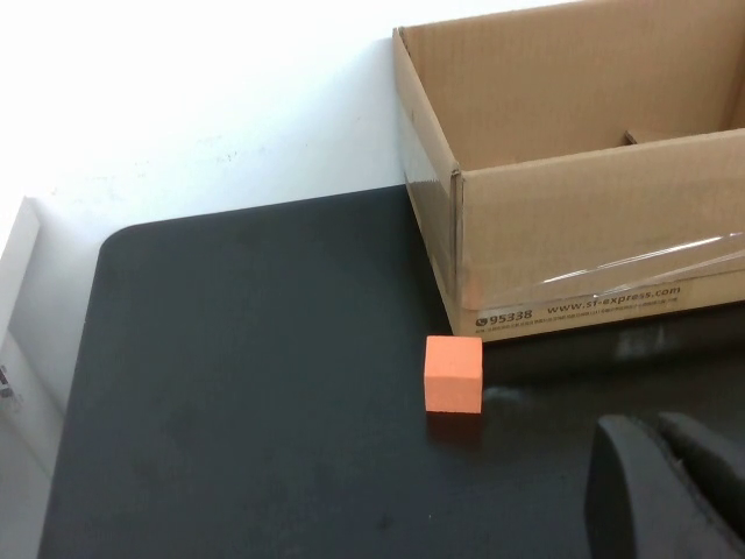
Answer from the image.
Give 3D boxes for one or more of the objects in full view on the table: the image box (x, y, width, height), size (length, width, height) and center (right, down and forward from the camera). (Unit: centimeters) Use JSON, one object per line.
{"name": "orange cube", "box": [424, 337, 59, 76], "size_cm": [3.6, 3.2, 3.7], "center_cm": [5.4, 6.6, 46.8]}

